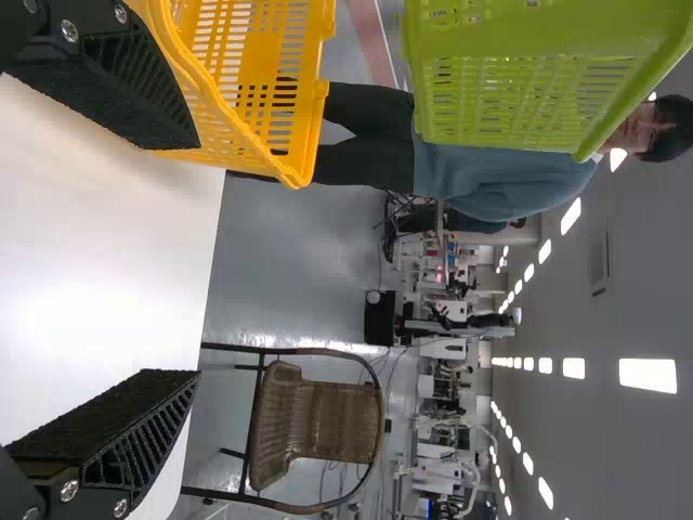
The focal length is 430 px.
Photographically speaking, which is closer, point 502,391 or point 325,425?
point 325,425

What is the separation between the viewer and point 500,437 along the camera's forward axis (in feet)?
24.966

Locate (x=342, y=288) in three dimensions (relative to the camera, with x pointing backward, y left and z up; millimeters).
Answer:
(-3815, 76, -279)

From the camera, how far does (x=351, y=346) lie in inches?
162.80

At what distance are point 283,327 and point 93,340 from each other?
86.02 inches

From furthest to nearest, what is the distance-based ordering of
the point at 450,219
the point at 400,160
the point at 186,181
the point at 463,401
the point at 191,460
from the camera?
the point at 463,401
the point at 450,219
the point at 191,460
the point at 400,160
the point at 186,181

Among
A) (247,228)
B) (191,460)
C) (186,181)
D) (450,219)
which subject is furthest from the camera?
(450,219)

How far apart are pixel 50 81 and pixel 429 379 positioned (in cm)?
814.8

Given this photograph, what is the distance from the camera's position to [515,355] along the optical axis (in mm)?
7712

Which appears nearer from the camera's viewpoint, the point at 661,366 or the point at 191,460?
the point at 191,460

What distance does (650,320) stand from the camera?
3857mm

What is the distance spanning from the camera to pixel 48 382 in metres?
0.392

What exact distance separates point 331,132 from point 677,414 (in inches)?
139.94

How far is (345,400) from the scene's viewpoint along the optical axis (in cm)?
182.8

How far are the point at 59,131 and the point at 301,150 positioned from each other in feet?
0.805

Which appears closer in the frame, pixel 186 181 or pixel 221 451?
pixel 186 181

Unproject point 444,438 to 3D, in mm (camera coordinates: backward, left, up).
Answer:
(-7631, -1673, -3254)

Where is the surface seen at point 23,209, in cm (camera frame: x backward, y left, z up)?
(-36.4, 28.3, 4.1)

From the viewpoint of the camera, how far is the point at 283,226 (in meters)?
2.577

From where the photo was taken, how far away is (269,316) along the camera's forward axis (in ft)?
7.904

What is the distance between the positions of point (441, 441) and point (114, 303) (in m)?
8.088

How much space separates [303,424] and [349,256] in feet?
7.697

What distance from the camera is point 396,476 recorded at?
679.4 centimetres
